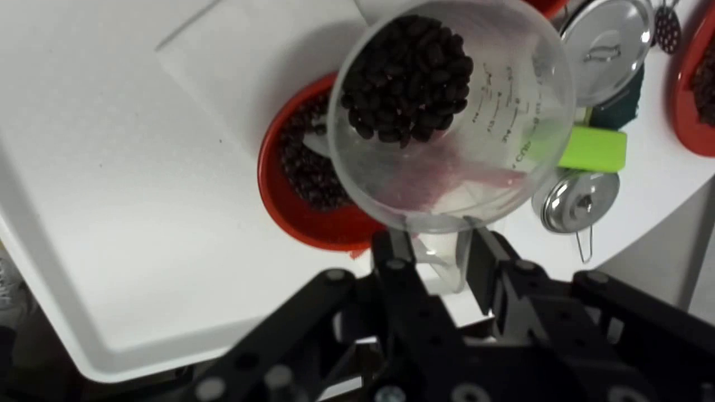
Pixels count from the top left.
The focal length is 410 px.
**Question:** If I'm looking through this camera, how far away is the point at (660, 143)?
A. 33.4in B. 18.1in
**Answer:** B

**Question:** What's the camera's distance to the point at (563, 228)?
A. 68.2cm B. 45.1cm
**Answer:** B

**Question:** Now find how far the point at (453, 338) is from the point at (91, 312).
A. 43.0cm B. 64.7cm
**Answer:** A

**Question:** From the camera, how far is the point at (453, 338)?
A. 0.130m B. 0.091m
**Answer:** B

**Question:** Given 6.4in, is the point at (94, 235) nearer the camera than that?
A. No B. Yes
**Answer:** A

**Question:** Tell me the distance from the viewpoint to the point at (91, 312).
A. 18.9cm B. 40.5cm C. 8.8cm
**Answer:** B

